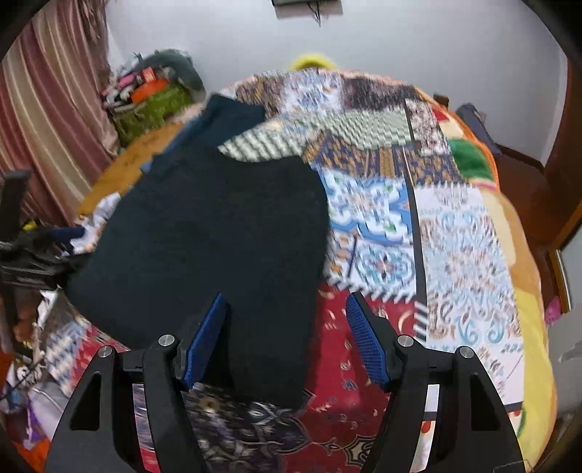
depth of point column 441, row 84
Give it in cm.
Roughly 94.4 centimetres.

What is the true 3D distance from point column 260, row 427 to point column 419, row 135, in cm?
Roughly 51.1 centimetres.

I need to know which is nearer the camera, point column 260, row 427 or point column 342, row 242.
Point column 260, row 427.

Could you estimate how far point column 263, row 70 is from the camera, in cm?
Roughly 125.6 centimetres.

